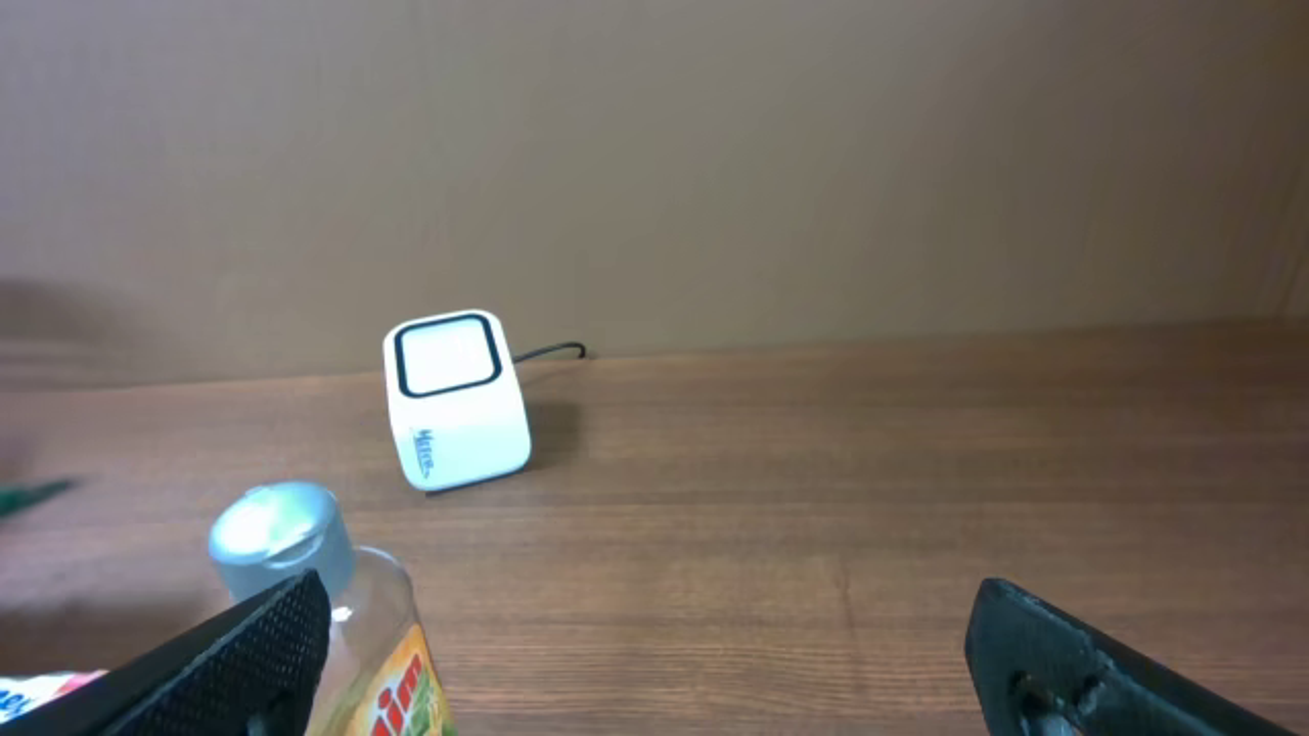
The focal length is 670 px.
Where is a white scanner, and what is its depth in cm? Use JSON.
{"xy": [461, 432], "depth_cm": 44.9}
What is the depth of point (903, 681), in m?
0.294
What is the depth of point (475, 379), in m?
0.466
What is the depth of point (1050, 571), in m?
0.342
